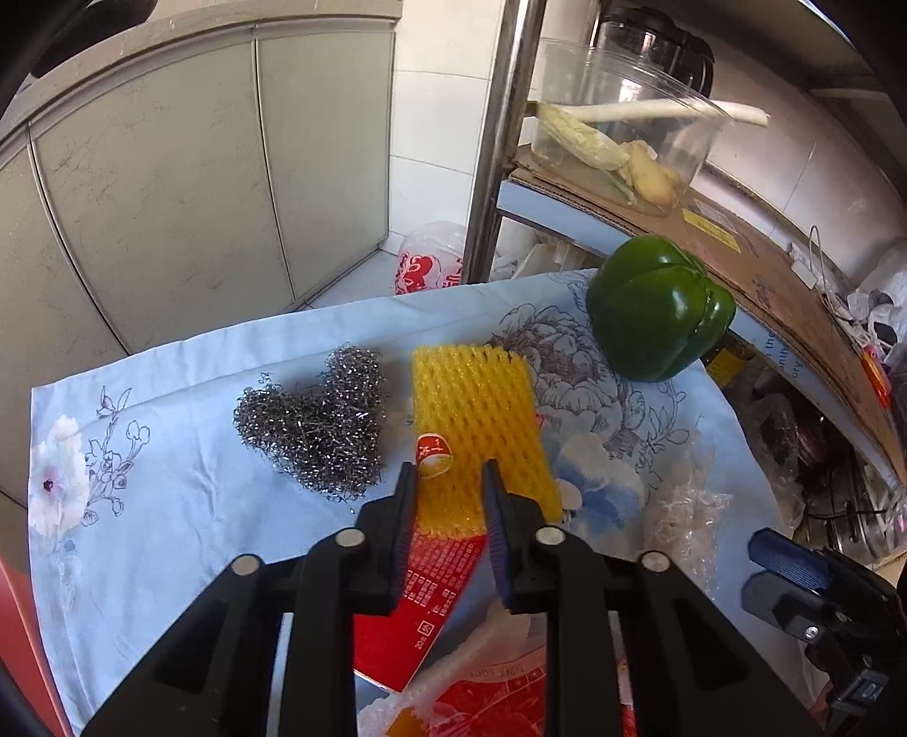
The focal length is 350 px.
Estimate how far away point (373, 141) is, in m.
0.69
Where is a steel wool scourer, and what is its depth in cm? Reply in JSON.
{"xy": [317, 426], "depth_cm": 13.3}
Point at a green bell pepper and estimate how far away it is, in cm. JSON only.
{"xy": [657, 309], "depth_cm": 16.1}
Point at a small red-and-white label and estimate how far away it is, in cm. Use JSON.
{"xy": [433, 456], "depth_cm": 12.4}
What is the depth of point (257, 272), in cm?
62.3
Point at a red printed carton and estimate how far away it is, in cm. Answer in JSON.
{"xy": [419, 589], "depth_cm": 11.0}
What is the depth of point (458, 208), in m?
0.81
